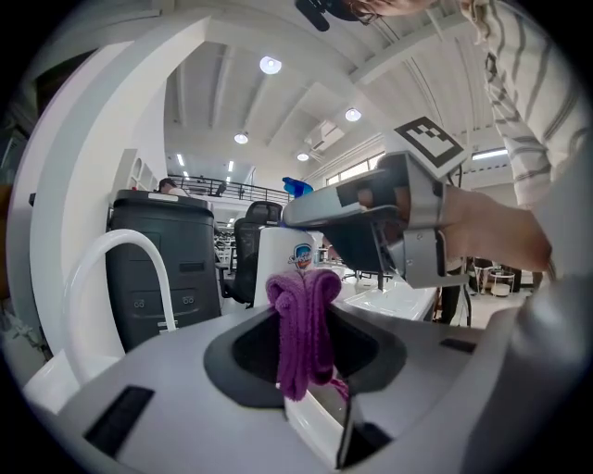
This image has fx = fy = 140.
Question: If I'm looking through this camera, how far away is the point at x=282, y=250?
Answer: The camera is 0.14 meters from the point at x=282, y=250.

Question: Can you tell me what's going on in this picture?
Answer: A fisheye view shows a gripper holding a folded purple cloth in a bright white indoor space, with a person's arm and a second device close by on the right.

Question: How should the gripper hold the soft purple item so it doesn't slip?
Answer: Pinch it firmly through its folded layers, since it is soft and won't be harmed by a snug grip.

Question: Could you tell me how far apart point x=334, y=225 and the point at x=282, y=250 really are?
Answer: Somewhere around 0.06 meters.

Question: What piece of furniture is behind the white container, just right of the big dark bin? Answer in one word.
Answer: Chair

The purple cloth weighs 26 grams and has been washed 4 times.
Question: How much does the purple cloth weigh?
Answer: 26 grams

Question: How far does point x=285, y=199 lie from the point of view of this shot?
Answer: Point x=285, y=199 sits about 6.51 meters away.

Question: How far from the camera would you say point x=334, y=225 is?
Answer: I'd estimate 0.15 meters.

